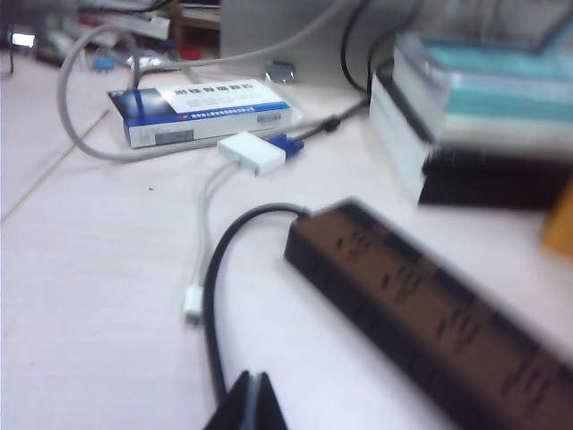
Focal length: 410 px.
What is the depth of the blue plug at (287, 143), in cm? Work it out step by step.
Physical span ≈ 2.8 cm
Edge pixels: (279, 135), (297, 152)
Span in the image = √((297 - 279)² + (152 - 135)²) = 25 px
Depth = focal length · physical span / span in the image = 410 · 2.8 / 25 = 45.9 cm
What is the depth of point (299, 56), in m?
0.602
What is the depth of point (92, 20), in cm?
60.6
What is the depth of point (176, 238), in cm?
31.6
